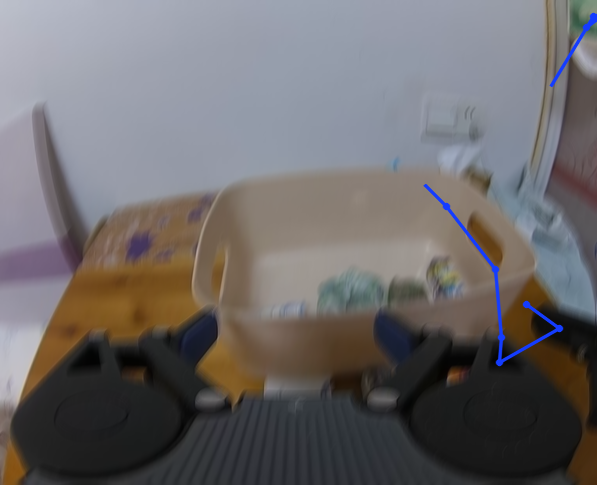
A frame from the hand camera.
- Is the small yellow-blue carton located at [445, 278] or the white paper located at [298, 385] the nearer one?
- Closer: the white paper
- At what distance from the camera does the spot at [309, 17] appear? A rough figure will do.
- I'd say 391mm.
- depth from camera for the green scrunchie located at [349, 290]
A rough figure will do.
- Around 309mm.
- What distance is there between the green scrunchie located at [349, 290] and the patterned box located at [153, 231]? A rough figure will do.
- 360mm
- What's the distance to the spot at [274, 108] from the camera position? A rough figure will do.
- 489mm or so.
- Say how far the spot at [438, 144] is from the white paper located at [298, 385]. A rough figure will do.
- Approximately 561mm.
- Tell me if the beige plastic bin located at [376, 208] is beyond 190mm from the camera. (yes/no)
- yes
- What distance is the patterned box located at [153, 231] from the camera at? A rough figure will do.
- I'd say 473mm.
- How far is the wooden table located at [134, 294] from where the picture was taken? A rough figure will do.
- 353mm or so.
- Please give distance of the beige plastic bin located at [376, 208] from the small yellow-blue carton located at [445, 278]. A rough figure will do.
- I'd say 123mm.
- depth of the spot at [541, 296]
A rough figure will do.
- It's 295mm away.
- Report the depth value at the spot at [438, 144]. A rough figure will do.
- About 558mm.
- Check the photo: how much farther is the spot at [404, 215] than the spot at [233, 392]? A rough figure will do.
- Approximately 121mm.
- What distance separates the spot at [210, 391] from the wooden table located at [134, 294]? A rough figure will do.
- roughly 356mm
